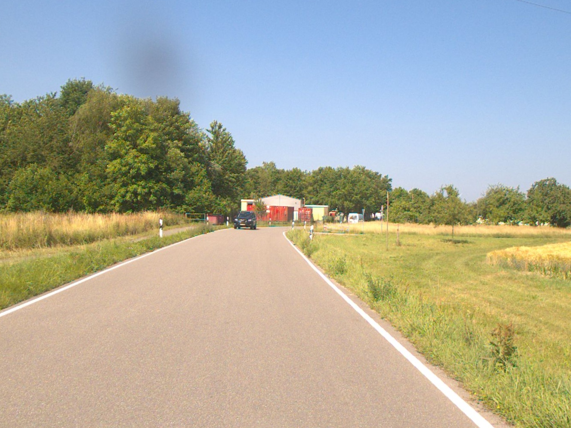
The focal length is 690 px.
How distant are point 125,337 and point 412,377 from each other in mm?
3696

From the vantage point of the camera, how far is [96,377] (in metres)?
6.48

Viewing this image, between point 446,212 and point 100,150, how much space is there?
3820 cm

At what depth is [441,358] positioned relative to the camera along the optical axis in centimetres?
744

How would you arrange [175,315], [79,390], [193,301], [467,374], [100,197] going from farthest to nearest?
1. [100,197]
2. [193,301]
3. [175,315]
4. [467,374]
5. [79,390]

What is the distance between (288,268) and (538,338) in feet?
25.1

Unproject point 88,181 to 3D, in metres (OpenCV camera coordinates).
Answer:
(-20.83, -3.32, 73.36)

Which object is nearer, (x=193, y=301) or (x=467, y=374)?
(x=467, y=374)

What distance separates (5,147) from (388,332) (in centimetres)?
7225

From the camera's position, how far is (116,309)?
11.0 metres

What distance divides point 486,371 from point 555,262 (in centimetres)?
2709

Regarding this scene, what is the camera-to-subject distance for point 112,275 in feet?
54.9

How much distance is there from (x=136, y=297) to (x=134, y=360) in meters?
5.36

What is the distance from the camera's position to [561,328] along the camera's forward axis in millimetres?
14868

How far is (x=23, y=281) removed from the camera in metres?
12.6

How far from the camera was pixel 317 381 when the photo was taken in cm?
647

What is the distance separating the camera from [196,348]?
780 centimetres

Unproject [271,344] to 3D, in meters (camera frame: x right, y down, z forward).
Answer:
(-0.17, 1.47, 8.18)

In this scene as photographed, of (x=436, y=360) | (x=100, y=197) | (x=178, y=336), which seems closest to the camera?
(x=436, y=360)

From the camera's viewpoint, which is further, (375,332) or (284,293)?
(284,293)

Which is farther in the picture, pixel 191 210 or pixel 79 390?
pixel 191 210

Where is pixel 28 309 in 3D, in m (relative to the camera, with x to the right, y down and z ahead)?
(-4.05, 1.42, 10.91)

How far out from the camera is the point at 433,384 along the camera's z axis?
651cm
